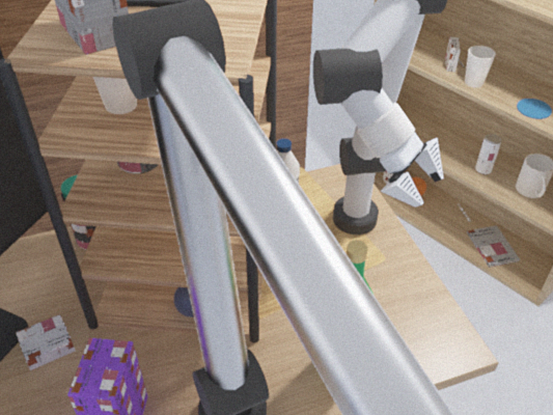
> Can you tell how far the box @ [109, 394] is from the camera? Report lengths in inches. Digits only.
34.5
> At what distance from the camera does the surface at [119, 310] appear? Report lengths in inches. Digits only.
45.9
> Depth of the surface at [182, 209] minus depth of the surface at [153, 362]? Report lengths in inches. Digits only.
-14.3
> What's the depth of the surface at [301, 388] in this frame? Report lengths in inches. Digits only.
41.9
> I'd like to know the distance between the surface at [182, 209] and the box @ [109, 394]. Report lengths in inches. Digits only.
12.6
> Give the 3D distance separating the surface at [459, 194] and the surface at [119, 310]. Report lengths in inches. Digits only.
63.7
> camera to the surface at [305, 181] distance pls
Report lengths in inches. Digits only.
57.0
